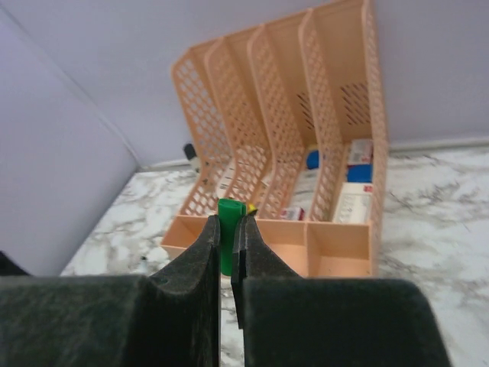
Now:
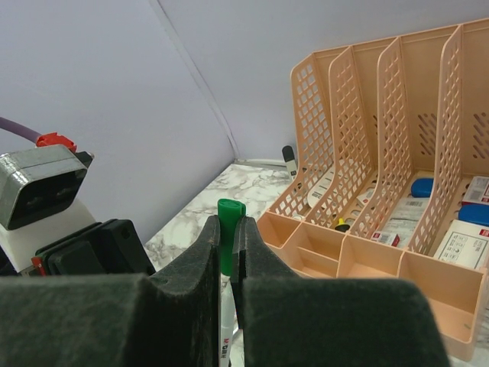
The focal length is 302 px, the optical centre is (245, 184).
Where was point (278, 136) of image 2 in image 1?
[176, 136]
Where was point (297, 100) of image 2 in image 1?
[183, 97]
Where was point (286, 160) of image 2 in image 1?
[189, 158]
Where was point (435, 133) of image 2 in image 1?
[311, 109]
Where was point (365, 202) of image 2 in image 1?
[269, 183]
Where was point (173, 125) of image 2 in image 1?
[56, 144]
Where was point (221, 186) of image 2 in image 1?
[129, 199]
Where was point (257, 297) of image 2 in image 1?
on the gripper
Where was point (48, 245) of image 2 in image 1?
moved
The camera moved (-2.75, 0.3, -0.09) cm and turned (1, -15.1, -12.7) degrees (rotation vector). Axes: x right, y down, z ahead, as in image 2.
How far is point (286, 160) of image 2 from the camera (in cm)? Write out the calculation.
In image 1: (189, 158)
Lens distortion: small
Corrected for the turn = (189, 158) rotated by (-1, 15.1, 12.7) degrees = (275, 161)
Shift in x = 275 − 286 = -11 px
Pixels from centre = 275 − 245 = 30 px
Depth = (focal length × move right − pixels from centre × move ahead) ÷ shift = (302 × (-2.75) − 30 × (-0.09)) ÷ (-11) = (-830.5 − (-2.7)) ÷ (-11) = -827.8 ÷ (-11) = 75.3 cm
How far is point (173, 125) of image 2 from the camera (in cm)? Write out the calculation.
In image 1: (56, 144)
Lens distortion: small
Corrected for the turn = (56, 144) rotated by (-1, 15.1, 12.7) degrees = (164, 126)
Shift in x = 164 − 173 = -9 px, too small to triangulate
Estimated depth ≈ 82.6 cm
